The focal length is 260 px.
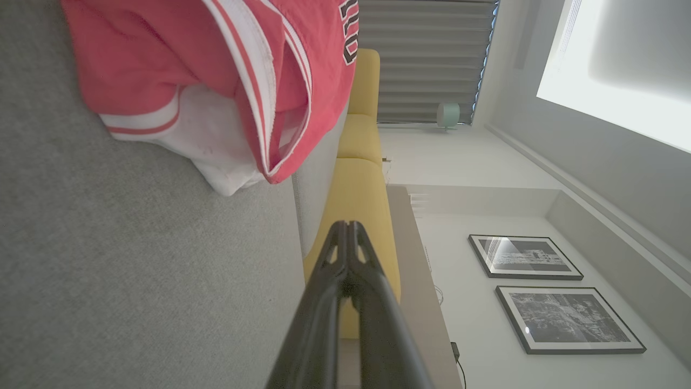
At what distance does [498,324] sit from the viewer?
139.6 cm

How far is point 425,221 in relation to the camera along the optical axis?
7.306ft

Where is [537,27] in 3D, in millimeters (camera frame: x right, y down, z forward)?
(2214, -2070, 2923)

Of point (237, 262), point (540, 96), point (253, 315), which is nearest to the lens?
point (237, 262)

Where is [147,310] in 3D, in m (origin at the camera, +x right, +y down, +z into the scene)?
(-0.126, 0.067, 0.164)

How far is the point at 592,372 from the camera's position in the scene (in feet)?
3.836

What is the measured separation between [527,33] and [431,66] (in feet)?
3.790

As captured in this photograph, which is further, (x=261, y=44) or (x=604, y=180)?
(x=604, y=180)

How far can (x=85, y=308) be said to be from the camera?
0.127m

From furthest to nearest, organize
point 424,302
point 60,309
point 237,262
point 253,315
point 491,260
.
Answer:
point 491,260 > point 424,302 > point 253,315 > point 237,262 > point 60,309

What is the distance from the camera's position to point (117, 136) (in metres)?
0.132

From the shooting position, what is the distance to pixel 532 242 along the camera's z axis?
1962mm

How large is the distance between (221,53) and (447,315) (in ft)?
5.282

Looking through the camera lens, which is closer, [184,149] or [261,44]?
[261,44]

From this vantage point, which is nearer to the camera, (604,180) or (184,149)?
(184,149)

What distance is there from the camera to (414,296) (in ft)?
4.060

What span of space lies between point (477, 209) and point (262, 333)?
2.337m

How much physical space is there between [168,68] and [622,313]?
7.335 feet

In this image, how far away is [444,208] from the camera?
7.524 feet

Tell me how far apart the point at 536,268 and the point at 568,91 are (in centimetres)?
189.5

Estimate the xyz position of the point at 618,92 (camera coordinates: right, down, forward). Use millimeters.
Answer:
(2147, -900, 1957)

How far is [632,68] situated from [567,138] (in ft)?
2.341

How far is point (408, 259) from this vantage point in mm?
1453
